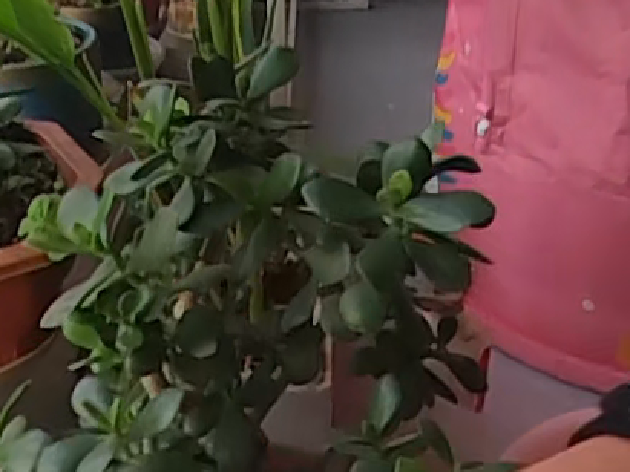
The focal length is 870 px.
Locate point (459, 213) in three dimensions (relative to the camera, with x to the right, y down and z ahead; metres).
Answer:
(0.085, -0.014, 0.536)

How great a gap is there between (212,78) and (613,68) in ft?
1.567

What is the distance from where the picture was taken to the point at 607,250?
3.377 ft

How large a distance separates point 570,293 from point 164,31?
67.9 cm

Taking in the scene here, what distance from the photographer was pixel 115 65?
1.118 m

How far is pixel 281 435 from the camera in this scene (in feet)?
2.949

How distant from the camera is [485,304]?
1.103 meters

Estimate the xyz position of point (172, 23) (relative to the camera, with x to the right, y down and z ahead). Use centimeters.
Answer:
(-20.8, -31.0, 125.5)

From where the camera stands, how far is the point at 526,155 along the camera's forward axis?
1.040 metres

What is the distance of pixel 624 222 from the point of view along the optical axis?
1.004m

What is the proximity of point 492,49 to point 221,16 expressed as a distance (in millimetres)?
367

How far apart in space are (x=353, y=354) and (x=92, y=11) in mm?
676

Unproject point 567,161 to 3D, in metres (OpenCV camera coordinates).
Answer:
(0.280, -0.084, 1.009)

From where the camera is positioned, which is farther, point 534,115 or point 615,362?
point 615,362

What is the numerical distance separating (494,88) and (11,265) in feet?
2.031

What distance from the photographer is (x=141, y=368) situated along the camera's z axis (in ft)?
1.706

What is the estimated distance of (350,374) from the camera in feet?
2.199

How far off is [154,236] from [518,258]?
0.645 m

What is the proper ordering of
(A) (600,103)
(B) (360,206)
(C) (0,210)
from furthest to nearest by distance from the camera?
(A) (600,103) → (C) (0,210) → (B) (360,206)

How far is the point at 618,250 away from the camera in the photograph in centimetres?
102.6

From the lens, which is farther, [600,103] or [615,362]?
[615,362]

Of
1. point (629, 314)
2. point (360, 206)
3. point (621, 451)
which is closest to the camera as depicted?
point (621, 451)
